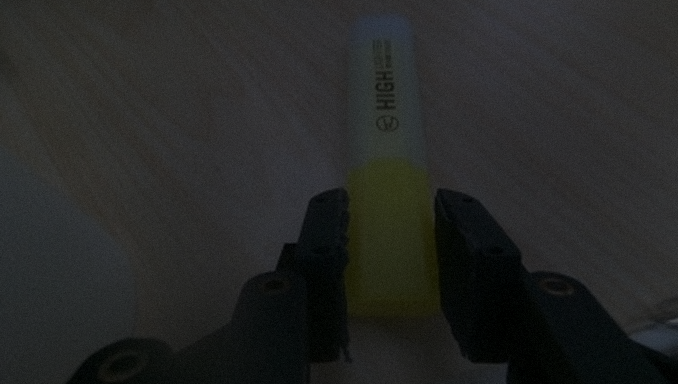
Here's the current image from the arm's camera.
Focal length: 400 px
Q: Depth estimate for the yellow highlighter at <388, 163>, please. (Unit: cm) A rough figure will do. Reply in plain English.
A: The distance from the camera to the yellow highlighter at <388, 163> is 11 centimeters.
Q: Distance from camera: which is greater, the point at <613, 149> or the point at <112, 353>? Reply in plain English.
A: Between the point at <613, 149> and the point at <112, 353>, the one lying at greater depth is the point at <613, 149>.
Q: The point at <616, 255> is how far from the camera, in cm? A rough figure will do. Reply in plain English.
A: The distance from the camera to the point at <616, 255> is 12 centimeters.
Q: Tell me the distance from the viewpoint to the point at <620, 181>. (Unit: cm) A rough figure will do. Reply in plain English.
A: The range from the camera to the point at <620, 181> is 13 centimeters.
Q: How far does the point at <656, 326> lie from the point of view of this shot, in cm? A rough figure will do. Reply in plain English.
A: The point at <656, 326> sits 10 centimeters from the camera.
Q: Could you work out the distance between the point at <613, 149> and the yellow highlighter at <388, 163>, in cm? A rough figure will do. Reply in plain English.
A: The yellow highlighter at <388, 163> lies at a distance from the point at <613, 149> of about 9 centimeters.
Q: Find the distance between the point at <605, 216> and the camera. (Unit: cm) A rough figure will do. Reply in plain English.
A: The point at <605, 216> appears at a camera distance of 12 centimeters.
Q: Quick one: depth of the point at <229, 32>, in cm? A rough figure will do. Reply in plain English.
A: The depth of the point at <229, 32> is 18 centimeters.
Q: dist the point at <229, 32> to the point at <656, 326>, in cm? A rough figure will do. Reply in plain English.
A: The distance separating the point at <229, 32> and the point at <656, 326> is roughly 19 centimeters.
